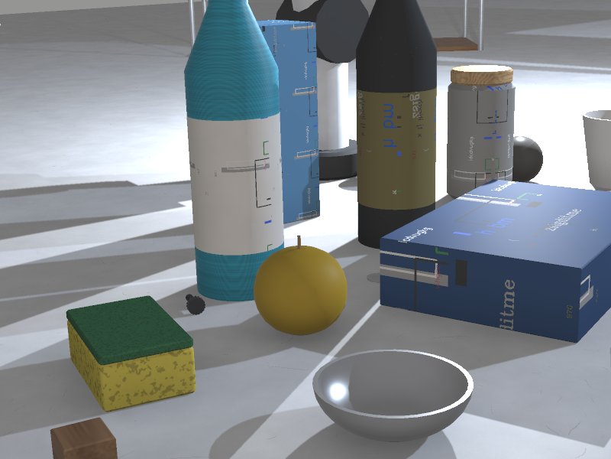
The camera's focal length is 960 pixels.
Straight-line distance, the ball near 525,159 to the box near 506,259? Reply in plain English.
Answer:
~456mm
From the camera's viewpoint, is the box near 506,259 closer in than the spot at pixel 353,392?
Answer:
no
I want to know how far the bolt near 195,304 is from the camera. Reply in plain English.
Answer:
The depth is 759mm.
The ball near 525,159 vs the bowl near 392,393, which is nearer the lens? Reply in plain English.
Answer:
Looks like the bowl.
